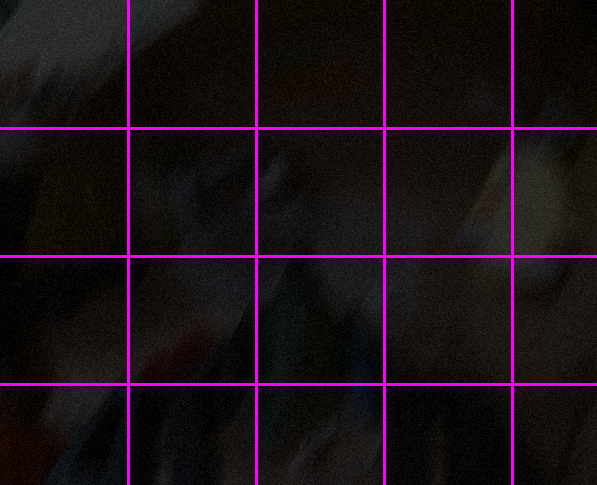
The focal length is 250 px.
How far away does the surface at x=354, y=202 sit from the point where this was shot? I'd estimate 16.9 inches.
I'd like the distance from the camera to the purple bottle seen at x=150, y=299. Roughly 7.6 inches.
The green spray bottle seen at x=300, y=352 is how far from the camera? Somewhere near 3.5 inches.
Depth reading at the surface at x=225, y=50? The depth is 13.2 inches.
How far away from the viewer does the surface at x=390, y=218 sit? Around 11.6 inches.
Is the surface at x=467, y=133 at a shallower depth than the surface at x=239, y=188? yep
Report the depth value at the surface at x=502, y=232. Around 8.1 inches.
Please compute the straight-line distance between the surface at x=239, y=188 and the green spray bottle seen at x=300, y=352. They're about 14.5 inches apart.
